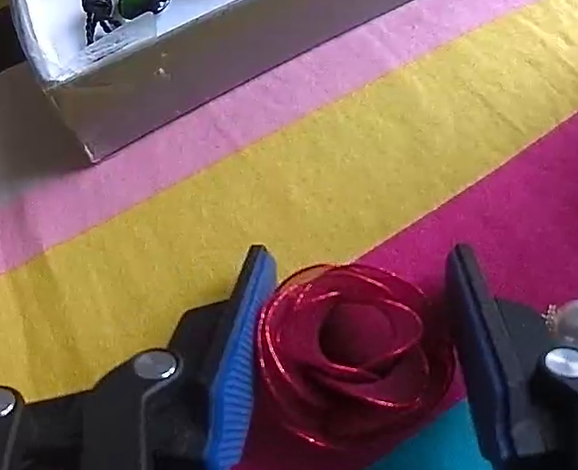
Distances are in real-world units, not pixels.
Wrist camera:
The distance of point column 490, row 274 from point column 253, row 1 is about 9.5 cm.
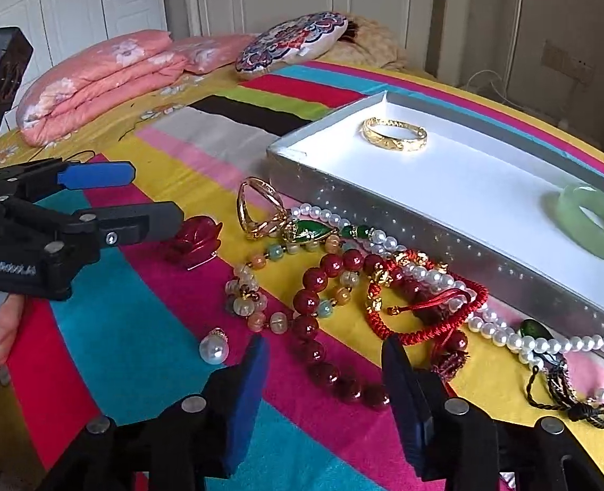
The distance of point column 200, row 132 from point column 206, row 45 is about 122.9 cm.
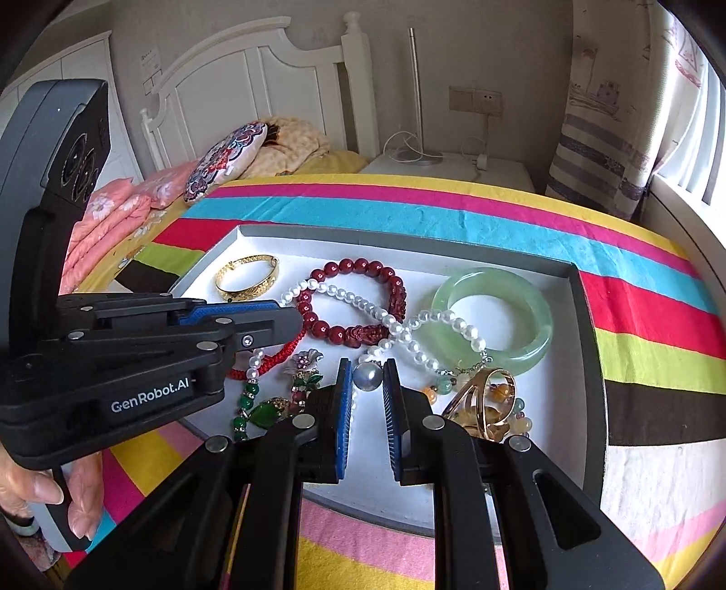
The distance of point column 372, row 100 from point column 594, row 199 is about 75.9 cm.
